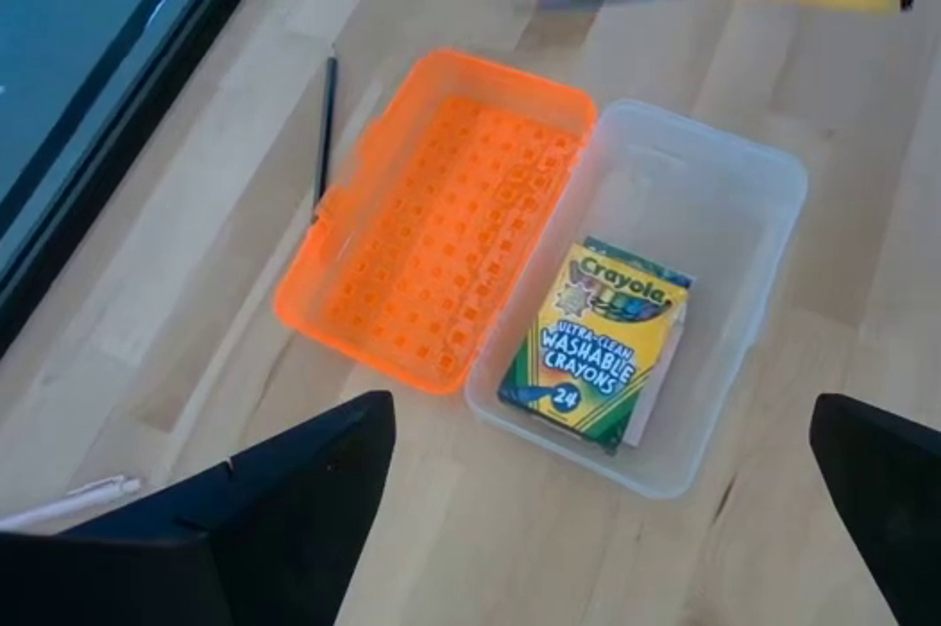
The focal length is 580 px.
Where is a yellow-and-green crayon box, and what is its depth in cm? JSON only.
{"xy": [584, 376], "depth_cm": 31.1}
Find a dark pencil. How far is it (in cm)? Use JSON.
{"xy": [333, 63], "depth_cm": 44.7}
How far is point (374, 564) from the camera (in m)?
0.334
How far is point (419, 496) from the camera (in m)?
0.342
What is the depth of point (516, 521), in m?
0.332
